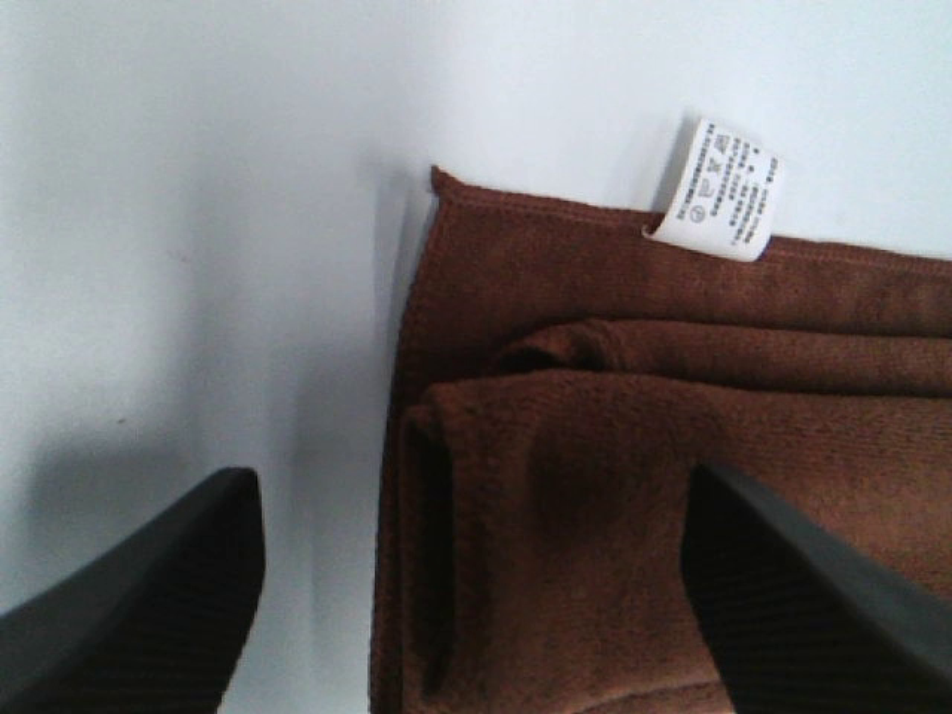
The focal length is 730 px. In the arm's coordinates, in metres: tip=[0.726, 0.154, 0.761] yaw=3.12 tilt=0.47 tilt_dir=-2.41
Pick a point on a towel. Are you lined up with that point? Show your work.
Towel: pixel (583, 357)
Spot straight below the gripper: (472, 517)
Error right in the image ≈ 0.033 m
Error up in the image ≈ 0.024 m
Image right, in the arm's axes = (cos(yaw), sin(yaw)) = (cos(3.12), sin(3.12)) = (-1.000, 0.022)
Image up, in the arm's axes = (-sin(yaw), cos(yaw)) = (-0.022, -1.000)
Move = error right × image right + error up × image up = 0.033 × (-1.000, 0.022) + 0.024 × (-0.022, -1.000) = (-0.034, -0.023) m
New position = tip + move = (0.726, 0.154) + (-0.034, -0.023) = (0.692, 0.131) m
Distance to move = √((-0.034)² + (-0.023)²) = 0.041 m
Lined up (within 0.02 m)? 0.041 ≥ 0.02, so no
